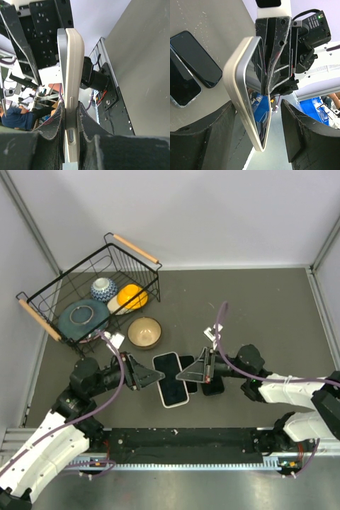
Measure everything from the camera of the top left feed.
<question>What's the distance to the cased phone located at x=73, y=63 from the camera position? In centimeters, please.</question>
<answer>10.3</answer>
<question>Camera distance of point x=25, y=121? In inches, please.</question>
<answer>104.8</answer>
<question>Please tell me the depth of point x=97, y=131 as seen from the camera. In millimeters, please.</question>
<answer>77</answer>
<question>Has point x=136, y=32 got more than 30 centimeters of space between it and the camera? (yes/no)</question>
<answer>Yes.</answer>
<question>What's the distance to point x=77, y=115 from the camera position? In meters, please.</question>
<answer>0.107</answer>
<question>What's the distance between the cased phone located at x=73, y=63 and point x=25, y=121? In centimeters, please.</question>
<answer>290.7</answer>
